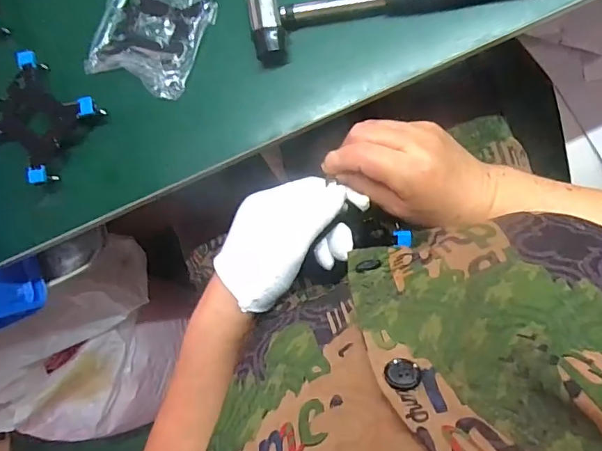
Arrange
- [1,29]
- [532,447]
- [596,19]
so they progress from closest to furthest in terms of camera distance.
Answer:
[532,447], [1,29], [596,19]

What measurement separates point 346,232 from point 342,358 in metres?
0.137

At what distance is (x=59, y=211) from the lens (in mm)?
412

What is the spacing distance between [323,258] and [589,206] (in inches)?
8.23

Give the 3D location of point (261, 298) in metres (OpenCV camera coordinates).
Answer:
(-0.029, 0.052, 0.326)

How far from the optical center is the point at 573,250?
229mm

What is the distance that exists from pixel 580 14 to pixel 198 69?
2.240ft

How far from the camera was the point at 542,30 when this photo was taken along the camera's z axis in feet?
2.409

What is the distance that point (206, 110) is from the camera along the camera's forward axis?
38.5 cm

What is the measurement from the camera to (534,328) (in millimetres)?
191

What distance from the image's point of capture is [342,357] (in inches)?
9.78

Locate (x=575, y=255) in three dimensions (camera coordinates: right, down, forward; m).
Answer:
(0.138, 0.015, 0.225)

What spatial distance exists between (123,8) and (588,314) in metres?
0.421

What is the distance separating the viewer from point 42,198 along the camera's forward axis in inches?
16.27

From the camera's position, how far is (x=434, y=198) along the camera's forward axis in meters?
0.331

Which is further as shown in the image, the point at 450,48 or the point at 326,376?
the point at 450,48

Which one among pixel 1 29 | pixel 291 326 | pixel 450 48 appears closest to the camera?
pixel 291 326

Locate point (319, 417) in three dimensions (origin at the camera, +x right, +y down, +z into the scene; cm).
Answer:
(0.9, 9.1, 22.0)

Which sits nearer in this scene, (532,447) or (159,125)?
(532,447)

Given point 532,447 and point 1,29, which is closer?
point 532,447

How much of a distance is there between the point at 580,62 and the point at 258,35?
0.655 metres

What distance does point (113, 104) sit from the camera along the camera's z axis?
0.399 meters

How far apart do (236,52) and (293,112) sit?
0.073 meters
